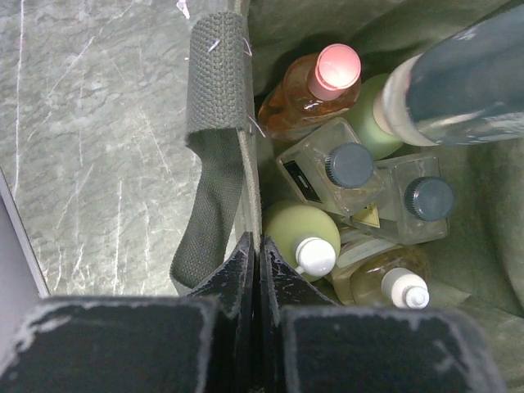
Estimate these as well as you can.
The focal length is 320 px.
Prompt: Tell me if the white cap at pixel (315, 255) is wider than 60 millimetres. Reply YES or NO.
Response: NO

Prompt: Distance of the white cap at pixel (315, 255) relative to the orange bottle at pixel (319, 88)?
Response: 126 millimetres

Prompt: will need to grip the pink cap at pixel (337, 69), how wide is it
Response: 29 millimetres

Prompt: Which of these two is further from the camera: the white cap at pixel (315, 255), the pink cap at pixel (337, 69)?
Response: the white cap

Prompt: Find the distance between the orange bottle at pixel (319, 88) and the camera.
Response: 223 millimetres

